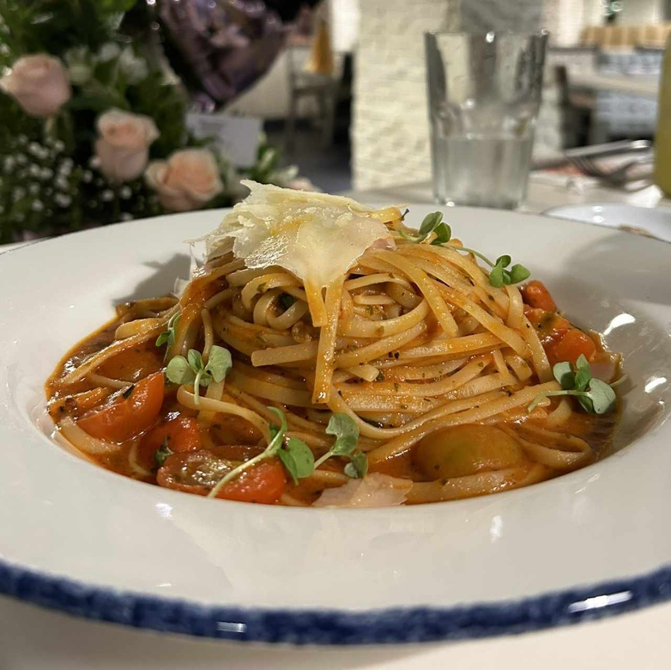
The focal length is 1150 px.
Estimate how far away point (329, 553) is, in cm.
43.5
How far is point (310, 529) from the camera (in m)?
0.447
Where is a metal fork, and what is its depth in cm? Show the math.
Pixel: (608, 174)
Edge pixels: (569, 160), (651, 162)
Span in the image = √((651 − 569)² + (162 − 160)²) = 82 px
Actual span ≈ 6.8 cm
Depth = focal length × actual span ÷ span in the image = 1150 × 6.8 ÷ 82 = 95.4 cm
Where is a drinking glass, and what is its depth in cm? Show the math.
Pixel: (482, 114)
Edge pixels: (477, 205), (489, 32)
Span in the image = √((489 − 477)² + (205 − 32)²) = 173 px
Actual span ≈ 13.0 cm
Depth = focal length × actual span ÷ span in the image = 1150 × 13.0 ÷ 173 = 86.4 cm
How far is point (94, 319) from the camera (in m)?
0.649
